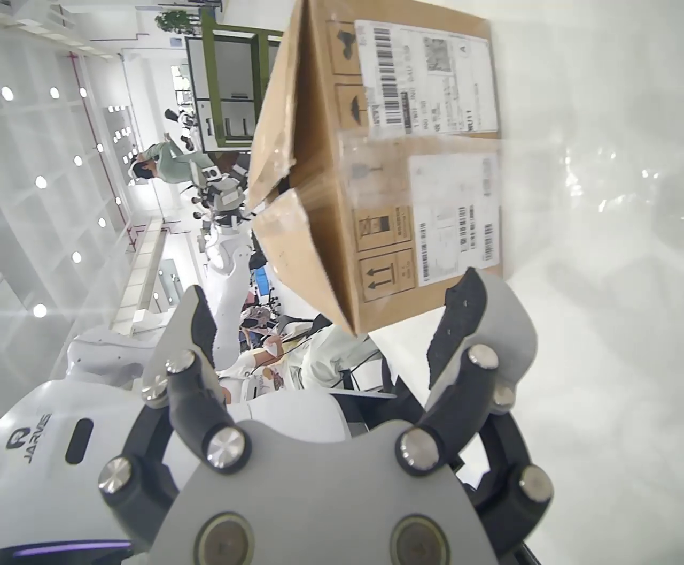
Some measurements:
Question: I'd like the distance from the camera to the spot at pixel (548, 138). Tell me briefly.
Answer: The camera is separated from the spot at pixel (548, 138) by 177 millimeters.

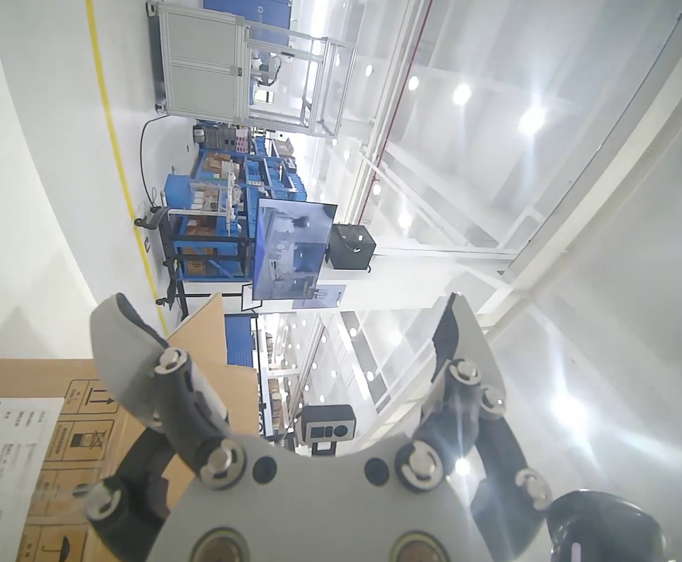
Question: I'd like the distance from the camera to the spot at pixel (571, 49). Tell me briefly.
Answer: The camera is separated from the spot at pixel (571, 49) by 3998 millimeters.

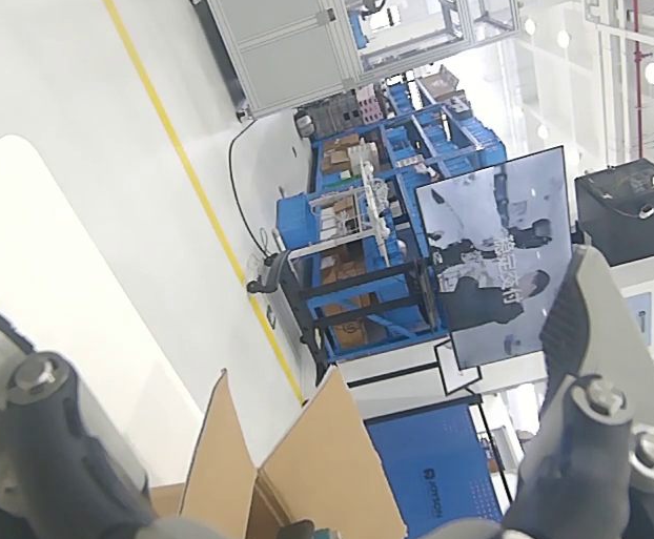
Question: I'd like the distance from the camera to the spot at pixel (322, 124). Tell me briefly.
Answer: The camera is separated from the spot at pixel (322, 124) by 6272 millimeters.

